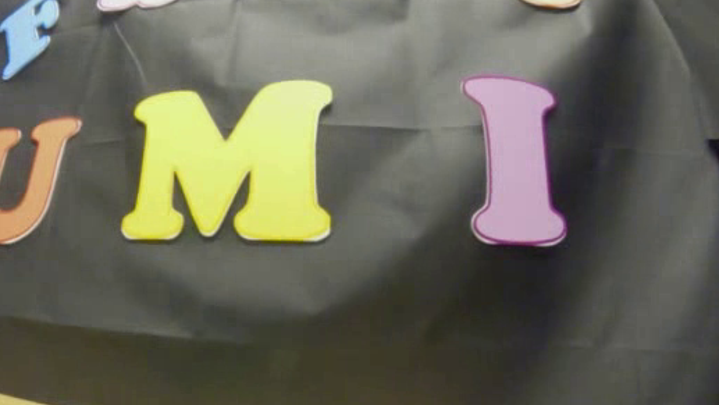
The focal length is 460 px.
<question>Answer this for the image: the surface at (372, 327) closer to the camera than the surface at (0, 86)?
A) No
B) Yes</question>
<answer>B) Yes</answer>
<question>is the surface at (47, 75) closer than 60 cm to the camera
A) Yes
B) No</question>
<answer>B) No</answer>
<question>When you look at this picture and think about how far things are from the camera, which would you say is nearer, the surface at (377, 21) or the surface at (505, 343)?
A) the surface at (377, 21)
B) the surface at (505, 343)</question>
<answer>B) the surface at (505, 343)</answer>
<question>Estimate depth: the surface at (384, 178).
A) 31.8 cm
B) 46.4 cm
C) 67.8 cm</question>
<answer>C) 67.8 cm</answer>
<question>Please tell me the depth of the surface at (410, 99) as seen from the camera.
A) 72.8 cm
B) 146.3 cm</question>
<answer>A) 72.8 cm</answer>
<question>Work out how far the surface at (0, 86) is from the surface at (384, 178).
A) 46.9 cm
B) 183.8 cm
C) 92.9 cm
D) 364.0 cm</question>
<answer>C) 92.9 cm</answer>
<question>How far apart, point to point, are the surface at (410, 99) and the surface at (372, 327)?
A) 41.8 cm
B) 79.7 cm
C) 11.5 cm
D) 21.9 cm</question>
<answer>A) 41.8 cm</answer>
<question>Any idea how far the surface at (47, 75) is from the surface at (505, 343)?
A) 108.8 cm
B) 451.9 cm
C) 921.1 cm
D) 221.7 cm</question>
<answer>A) 108.8 cm</answer>
